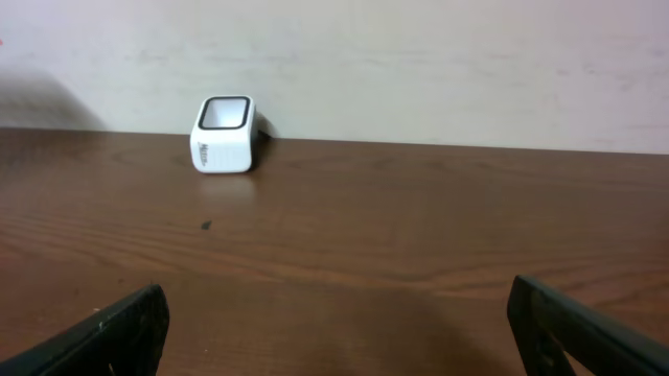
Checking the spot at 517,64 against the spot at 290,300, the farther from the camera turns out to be the spot at 517,64.
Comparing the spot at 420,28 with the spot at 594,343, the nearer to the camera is the spot at 594,343.
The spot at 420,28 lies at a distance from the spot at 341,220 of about 0.322 m.
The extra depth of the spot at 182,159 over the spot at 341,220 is 0.150 m.
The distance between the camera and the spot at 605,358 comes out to 0.064 m.
